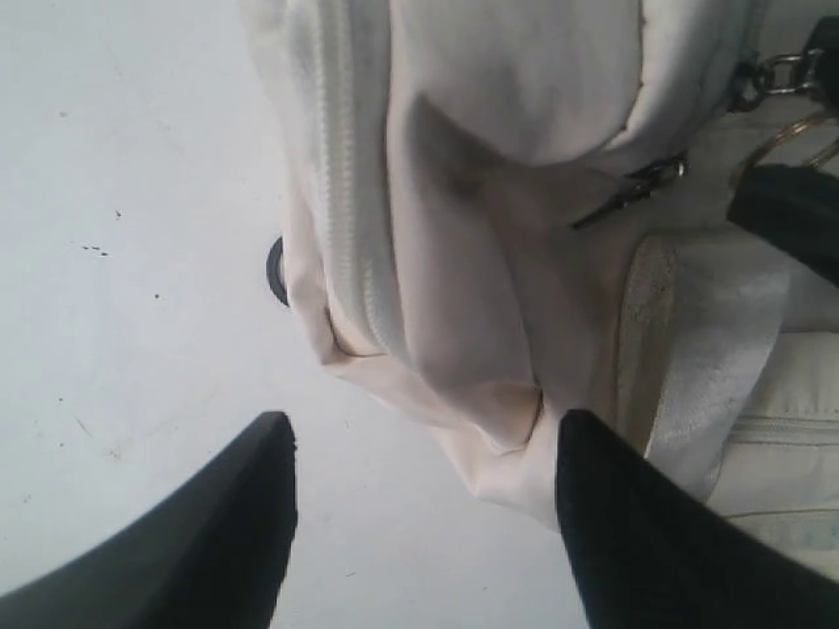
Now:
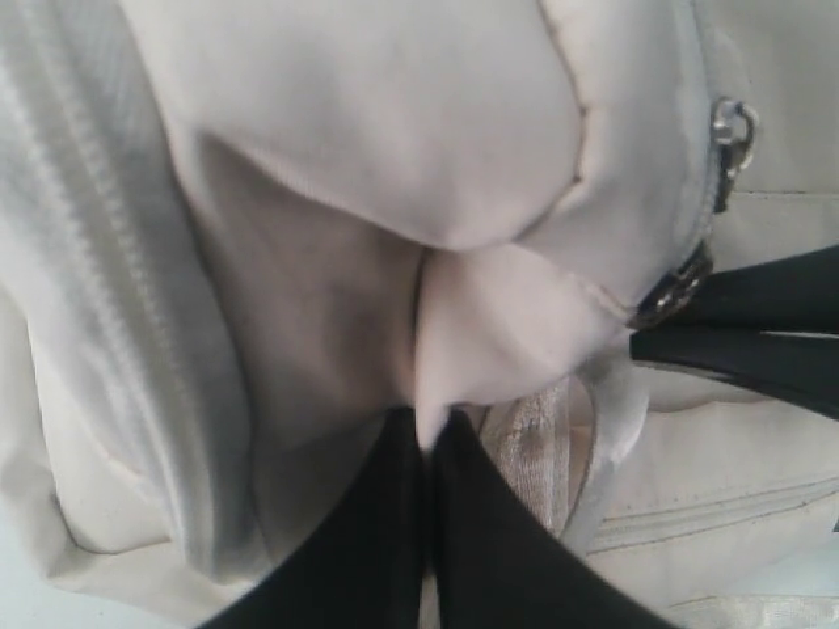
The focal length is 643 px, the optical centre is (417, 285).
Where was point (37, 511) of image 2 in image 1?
[314, 319]
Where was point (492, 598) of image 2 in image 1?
on the gripper
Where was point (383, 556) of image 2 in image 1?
on the gripper
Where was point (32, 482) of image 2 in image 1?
[312, 298]
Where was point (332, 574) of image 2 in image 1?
on the gripper
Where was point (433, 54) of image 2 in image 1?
out of view
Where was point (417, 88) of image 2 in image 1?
out of view
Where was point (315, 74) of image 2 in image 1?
out of view
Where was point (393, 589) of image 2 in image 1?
on the gripper
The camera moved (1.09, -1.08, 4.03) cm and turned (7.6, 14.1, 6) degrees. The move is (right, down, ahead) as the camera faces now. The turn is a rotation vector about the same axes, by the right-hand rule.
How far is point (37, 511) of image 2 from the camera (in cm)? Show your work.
Match in image 1: (314, 319)
Lens distortion: small
Without the rotation = (314, 319) rotated by (-7.6, -14.1, -6) degrees = (147, 432)
Disparity in x = 147 − 37 = 110 px
Pixels from centre = 147 − 417 = -270 px
Depth = (focal length × move right − pixels from centre × move ahead) / disparity = (643 × 1.09 − (-270) × 4.03) / 110 = (700.87 − (-1088.1)) / 110 = 1788.97 / 110 = 16.3 cm
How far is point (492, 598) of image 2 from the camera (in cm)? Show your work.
Match in image 1: it moves with the camera, so can't triangulate
Depth ≈ 6.4 cm
